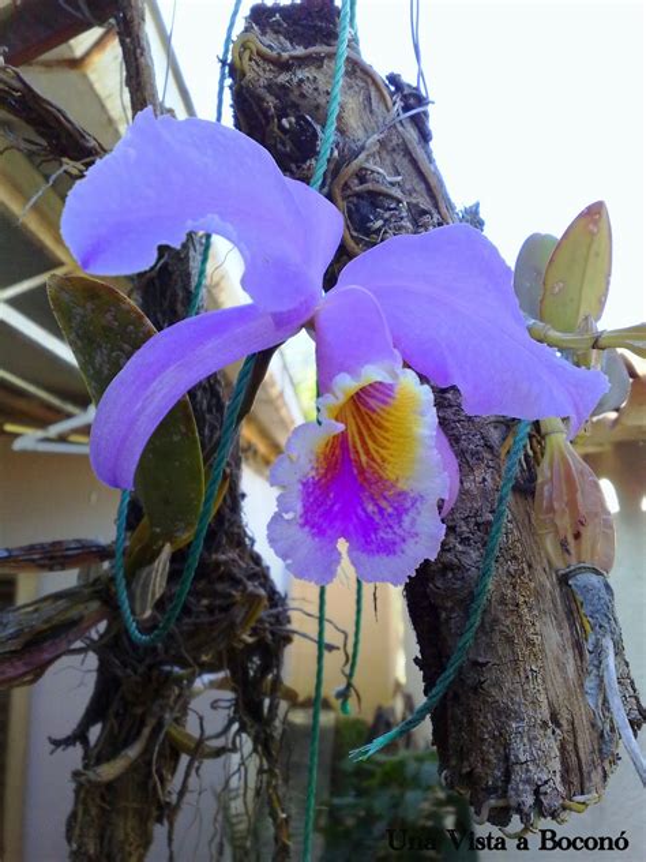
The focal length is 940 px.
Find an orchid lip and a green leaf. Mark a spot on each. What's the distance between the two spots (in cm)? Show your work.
Orchid lip: pixel (361, 480), depth ≈ 28.7 cm
Green leaf: pixel (100, 363), depth ≈ 33.0 cm
Difference across the image ≈ 9.8 cm
Depth difference = 33.0 - 28.7 = 4.3 cm
Straight-line distance = √(difference across the image² + depth difference²) = √(9.8² + 4.3²) = 10.7 cm
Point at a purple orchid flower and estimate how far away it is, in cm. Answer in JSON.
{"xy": [353, 336], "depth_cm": 28.3}
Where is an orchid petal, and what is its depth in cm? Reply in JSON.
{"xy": [201, 199], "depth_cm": 24.7}
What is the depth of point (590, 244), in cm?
36.7
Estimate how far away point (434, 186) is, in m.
0.388
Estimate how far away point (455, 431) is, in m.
0.348
